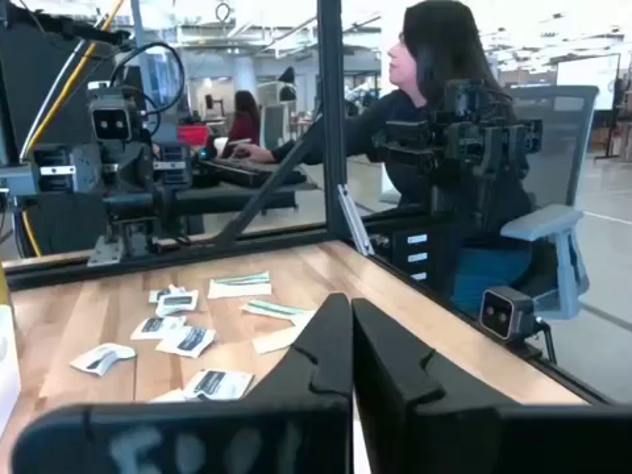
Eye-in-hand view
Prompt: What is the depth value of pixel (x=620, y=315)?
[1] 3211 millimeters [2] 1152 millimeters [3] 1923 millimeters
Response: 3

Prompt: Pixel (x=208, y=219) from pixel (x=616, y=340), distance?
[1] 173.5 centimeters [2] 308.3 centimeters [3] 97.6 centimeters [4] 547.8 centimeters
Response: 1

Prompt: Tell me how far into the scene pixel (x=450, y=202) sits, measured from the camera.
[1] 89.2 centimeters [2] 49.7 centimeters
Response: 1

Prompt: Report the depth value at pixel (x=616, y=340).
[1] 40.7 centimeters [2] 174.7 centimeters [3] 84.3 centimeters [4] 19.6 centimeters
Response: 2

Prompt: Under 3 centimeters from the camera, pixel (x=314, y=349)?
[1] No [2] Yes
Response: 1

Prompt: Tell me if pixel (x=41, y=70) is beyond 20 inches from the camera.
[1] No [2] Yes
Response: 2

